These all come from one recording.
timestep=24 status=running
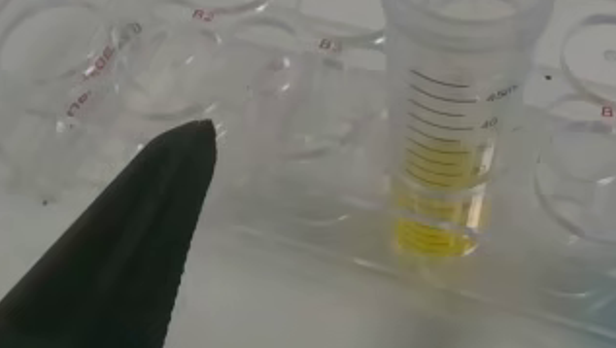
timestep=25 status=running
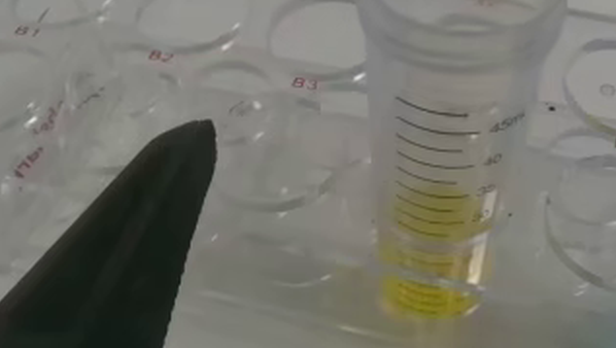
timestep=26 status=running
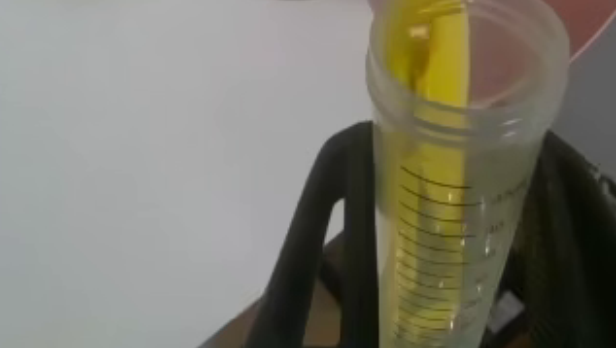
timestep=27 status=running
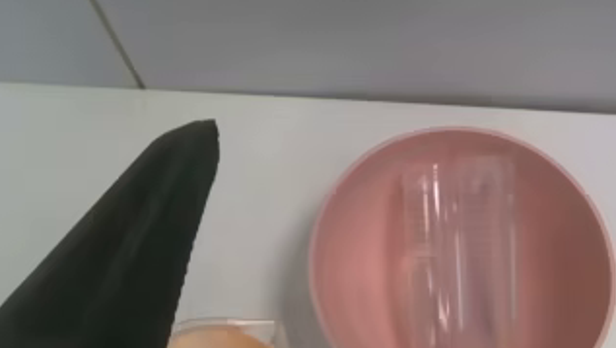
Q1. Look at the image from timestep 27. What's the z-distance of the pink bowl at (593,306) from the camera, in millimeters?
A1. 290 millimetres

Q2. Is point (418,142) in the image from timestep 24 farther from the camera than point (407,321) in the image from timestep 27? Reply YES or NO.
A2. NO

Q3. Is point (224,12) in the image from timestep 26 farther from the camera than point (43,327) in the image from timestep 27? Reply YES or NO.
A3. YES

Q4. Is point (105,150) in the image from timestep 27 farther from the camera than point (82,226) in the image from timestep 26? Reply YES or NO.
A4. YES

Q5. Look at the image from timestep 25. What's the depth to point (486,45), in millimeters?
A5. 85 millimetres

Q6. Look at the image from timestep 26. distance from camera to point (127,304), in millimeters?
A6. 342 millimetres

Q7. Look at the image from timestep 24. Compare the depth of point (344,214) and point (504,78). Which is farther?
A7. point (344,214)

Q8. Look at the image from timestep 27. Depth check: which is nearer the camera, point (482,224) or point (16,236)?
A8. point (482,224)

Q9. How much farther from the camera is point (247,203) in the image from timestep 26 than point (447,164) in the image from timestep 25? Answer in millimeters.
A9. 236 millimetres

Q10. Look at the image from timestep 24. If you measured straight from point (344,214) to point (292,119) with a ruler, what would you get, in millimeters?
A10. 38 millimetres

